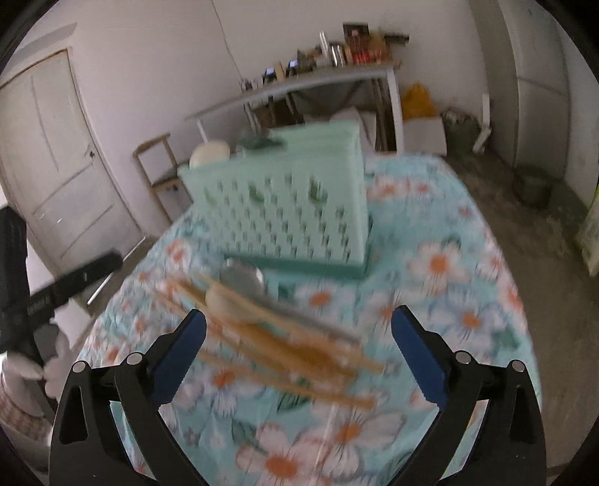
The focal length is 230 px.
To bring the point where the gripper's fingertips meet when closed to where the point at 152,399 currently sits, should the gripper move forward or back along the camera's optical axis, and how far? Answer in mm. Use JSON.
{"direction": "back", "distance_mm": 76}

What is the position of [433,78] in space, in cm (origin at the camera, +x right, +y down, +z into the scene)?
(116.0, -142.5, 128.7)

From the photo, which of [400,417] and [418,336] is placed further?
[400,417]

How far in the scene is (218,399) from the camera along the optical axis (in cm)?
15.5

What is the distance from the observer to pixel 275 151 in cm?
15.9

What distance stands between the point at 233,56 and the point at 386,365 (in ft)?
9.529

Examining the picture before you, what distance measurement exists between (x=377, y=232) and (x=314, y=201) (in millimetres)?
115

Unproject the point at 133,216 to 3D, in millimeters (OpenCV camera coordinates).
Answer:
(-1325, -248, 1528)

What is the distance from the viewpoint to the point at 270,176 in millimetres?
178

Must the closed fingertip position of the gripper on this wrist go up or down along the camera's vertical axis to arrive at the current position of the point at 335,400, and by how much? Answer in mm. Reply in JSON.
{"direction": "down", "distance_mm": 76}

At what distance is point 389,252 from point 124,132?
6.128ft

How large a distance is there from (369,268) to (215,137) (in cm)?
216.5

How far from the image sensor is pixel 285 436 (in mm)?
125

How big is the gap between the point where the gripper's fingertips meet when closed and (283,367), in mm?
75

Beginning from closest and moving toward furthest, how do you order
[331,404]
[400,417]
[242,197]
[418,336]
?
[418,336] → [400,417] → [331,404] → [242,197]

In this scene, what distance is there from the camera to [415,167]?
339 mm

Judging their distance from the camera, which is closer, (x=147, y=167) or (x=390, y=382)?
(x=390, y=382)

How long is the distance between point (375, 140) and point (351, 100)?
1.871 ft

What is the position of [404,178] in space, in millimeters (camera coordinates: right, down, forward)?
(167, -106, 318)

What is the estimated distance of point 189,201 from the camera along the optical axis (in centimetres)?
178.9

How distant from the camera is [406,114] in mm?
1379

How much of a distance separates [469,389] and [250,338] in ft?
0.599

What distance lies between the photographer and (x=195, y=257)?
0.988 feet

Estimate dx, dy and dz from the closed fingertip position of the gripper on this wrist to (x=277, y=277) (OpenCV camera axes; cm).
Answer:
(-2.1, -0.3, 12.5)

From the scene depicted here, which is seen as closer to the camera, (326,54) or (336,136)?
(336,136)

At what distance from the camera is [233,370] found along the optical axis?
17.5cm

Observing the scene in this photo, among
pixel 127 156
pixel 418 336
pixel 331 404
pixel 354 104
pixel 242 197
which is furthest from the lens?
pixel 354 104
